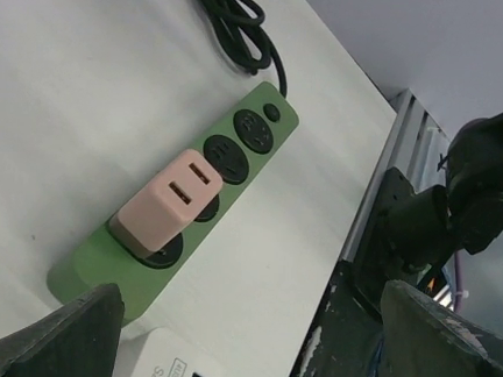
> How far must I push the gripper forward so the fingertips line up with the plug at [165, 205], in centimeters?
Approx. 6.8 centimeters
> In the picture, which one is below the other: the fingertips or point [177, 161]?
The fingertips
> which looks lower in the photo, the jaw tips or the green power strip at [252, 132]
The jaw tips
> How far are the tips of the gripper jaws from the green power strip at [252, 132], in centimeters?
Approx. 22.8 centimeters
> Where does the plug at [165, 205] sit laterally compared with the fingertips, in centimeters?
Left: 3.8 centimeters
